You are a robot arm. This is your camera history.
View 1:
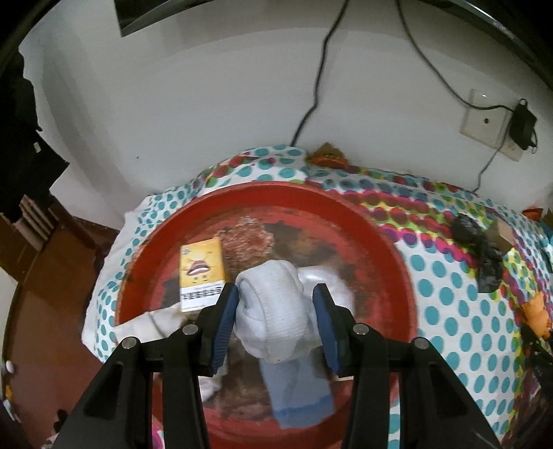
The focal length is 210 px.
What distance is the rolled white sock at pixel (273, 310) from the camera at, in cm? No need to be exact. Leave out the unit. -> 10
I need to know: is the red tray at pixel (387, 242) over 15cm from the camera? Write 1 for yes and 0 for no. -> 1
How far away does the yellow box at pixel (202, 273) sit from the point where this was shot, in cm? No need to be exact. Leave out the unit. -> 22
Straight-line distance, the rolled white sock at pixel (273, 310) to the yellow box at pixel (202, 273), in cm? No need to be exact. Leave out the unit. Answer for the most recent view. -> 14
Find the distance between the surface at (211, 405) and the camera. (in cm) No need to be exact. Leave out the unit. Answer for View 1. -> 16
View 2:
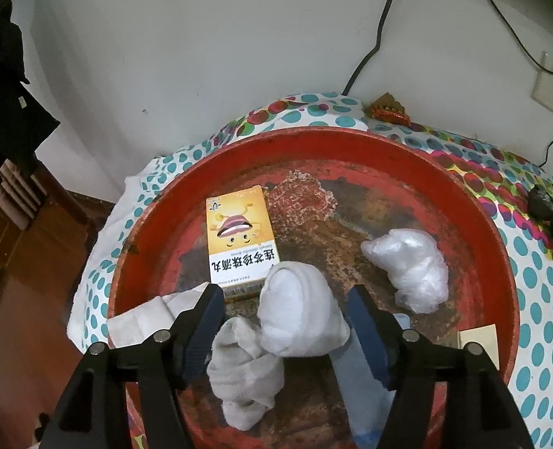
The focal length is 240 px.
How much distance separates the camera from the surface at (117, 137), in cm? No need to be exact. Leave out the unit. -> 57
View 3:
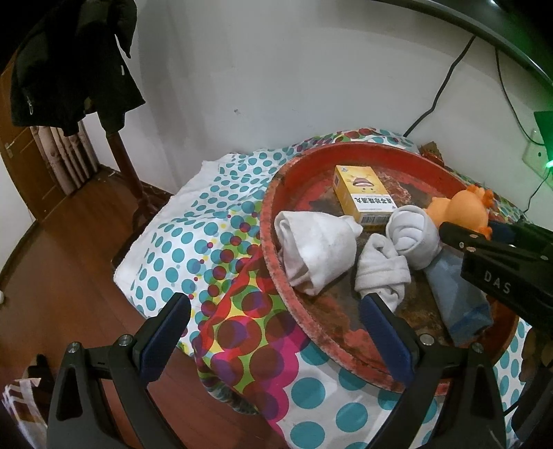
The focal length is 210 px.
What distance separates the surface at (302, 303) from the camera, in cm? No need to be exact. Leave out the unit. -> 17
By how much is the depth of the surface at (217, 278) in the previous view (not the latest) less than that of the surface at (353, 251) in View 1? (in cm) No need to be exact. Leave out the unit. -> 9
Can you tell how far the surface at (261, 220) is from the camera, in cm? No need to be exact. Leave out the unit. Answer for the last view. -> 18
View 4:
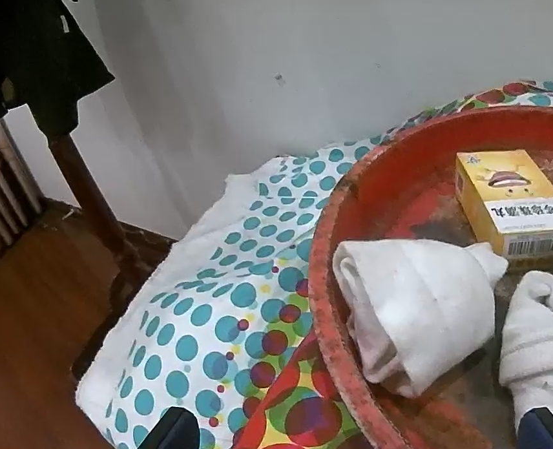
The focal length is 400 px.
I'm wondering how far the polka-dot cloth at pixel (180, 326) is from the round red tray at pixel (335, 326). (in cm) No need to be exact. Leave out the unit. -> 26
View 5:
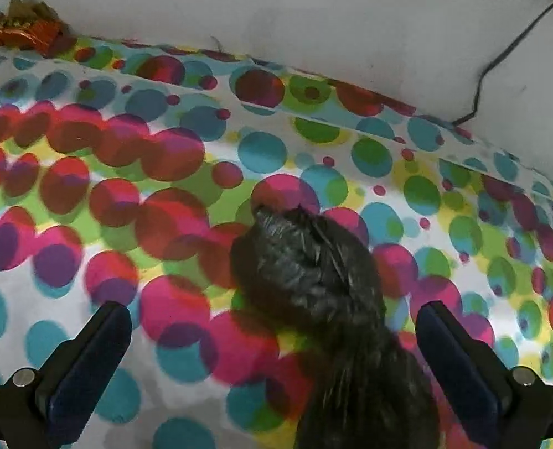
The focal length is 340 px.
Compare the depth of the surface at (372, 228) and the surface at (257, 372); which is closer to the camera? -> surface at (257, 372)
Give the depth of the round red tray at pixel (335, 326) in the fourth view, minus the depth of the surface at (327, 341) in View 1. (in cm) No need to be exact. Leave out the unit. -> 7
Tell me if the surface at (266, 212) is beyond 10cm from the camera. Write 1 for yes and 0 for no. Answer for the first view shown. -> 1
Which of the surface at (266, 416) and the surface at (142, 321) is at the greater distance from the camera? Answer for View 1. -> surface at (142, 321)
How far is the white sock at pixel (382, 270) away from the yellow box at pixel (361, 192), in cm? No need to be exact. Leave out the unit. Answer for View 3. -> 10
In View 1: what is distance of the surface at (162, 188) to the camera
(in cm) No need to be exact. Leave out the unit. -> 58
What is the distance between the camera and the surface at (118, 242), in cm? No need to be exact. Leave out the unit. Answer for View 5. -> 14
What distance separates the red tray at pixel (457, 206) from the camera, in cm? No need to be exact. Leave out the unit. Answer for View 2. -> 18
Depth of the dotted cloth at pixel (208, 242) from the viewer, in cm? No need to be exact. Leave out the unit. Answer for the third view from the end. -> 34
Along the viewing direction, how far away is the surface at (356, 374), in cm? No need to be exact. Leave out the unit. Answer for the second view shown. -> 11
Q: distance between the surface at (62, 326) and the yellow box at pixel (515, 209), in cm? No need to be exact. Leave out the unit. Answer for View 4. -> 150
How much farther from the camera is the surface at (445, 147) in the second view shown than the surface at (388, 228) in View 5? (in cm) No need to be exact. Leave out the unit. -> 9
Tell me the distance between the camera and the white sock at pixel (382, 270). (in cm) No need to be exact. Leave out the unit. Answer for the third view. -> 15
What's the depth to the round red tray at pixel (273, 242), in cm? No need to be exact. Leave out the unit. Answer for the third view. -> 16
